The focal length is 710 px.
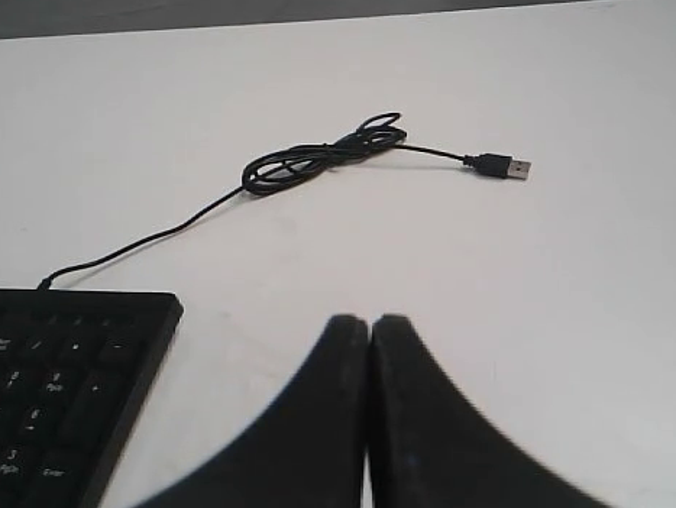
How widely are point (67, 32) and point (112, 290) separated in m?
0.950

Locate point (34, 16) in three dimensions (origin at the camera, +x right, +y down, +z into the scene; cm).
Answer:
(-50.5, -39.5, 118.7)

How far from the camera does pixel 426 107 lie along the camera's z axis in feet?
1.708

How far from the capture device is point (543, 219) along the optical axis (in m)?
0.407

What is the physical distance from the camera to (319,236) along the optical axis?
0.419m

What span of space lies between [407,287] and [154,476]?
152mm

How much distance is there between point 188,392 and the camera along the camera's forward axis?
341 mm

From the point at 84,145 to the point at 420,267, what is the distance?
11.34 inches

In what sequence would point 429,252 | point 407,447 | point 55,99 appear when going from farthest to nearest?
1. point 55,99
2. point 429,252
3. point 407,447

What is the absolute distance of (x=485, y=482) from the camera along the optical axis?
68 millimetres

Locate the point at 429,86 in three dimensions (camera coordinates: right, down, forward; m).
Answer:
(0.071, -0.131, 0.545)

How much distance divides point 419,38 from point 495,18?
2.99 inches

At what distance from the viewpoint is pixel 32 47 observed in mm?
697

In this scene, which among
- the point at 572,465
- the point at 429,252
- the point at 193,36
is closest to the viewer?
the point at 572,465

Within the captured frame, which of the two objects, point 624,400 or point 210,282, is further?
point 210,282

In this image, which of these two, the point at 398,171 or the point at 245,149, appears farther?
the point at 245,149

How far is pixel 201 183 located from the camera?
0.478 metres

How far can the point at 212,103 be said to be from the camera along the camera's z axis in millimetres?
564

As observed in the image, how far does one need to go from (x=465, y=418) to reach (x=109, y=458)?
255mm

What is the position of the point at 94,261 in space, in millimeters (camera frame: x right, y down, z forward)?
(-138, 4, 413)

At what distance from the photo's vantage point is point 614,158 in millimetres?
443

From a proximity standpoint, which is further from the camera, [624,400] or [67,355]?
[67,355]
